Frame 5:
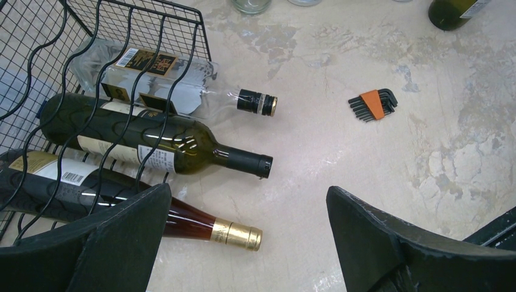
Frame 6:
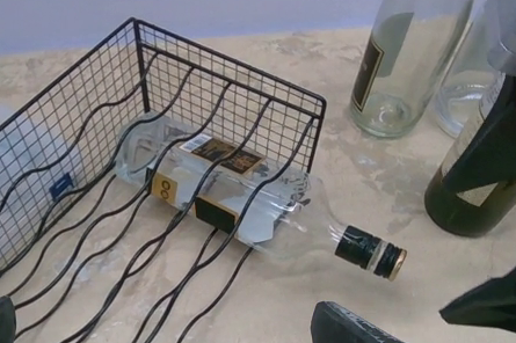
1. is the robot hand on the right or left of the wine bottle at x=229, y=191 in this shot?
Left.
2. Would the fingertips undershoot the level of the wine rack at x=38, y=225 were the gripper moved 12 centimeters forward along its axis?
Yes.
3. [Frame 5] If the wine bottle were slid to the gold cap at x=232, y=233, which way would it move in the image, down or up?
Down.
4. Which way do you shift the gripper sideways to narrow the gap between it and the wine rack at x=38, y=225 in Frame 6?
Left.
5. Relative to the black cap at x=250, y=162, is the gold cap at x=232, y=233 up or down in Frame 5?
Down.
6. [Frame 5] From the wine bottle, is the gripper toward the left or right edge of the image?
Right.
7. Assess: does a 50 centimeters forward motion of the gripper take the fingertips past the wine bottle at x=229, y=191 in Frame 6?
Yes.
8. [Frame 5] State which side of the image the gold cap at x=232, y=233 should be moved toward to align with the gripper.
Right.
